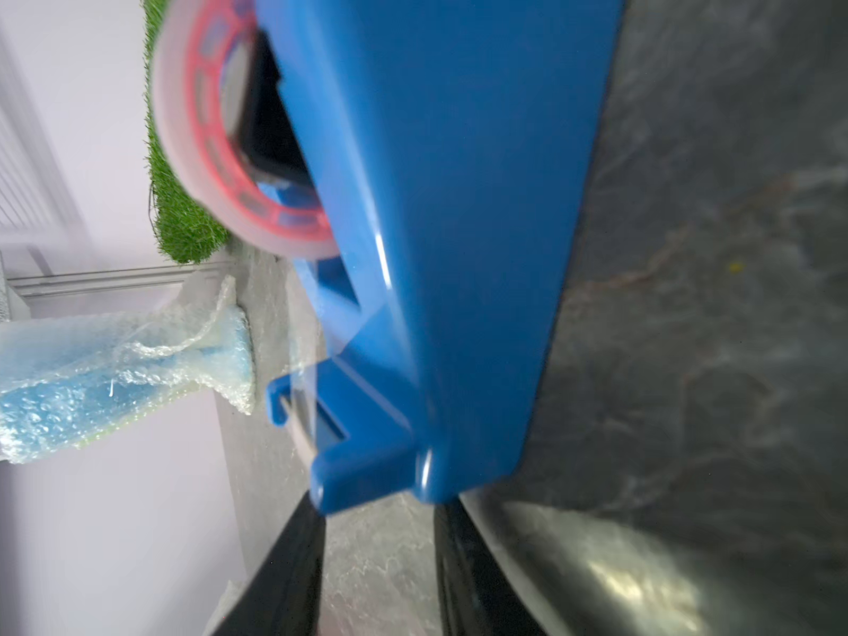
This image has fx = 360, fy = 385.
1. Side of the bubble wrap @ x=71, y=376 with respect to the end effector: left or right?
left
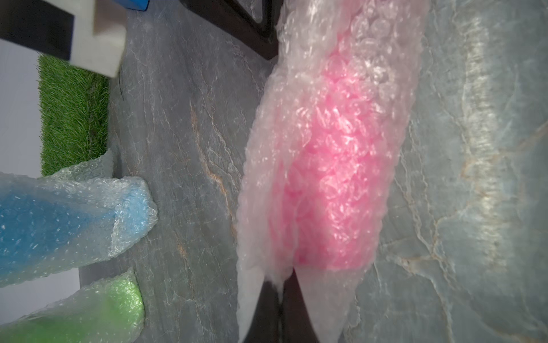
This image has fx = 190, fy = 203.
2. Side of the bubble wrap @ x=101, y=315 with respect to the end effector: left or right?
left
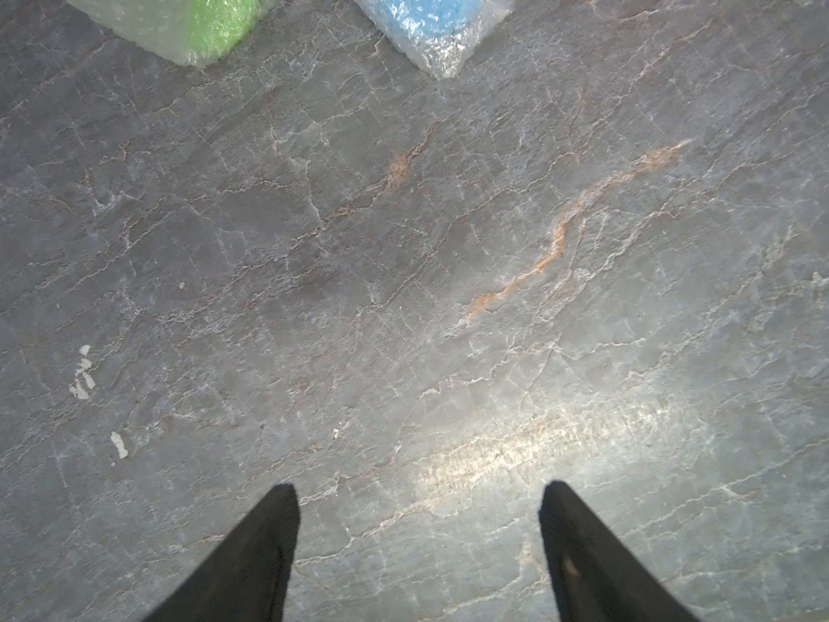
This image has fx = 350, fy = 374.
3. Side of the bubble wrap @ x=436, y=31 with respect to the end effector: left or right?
right
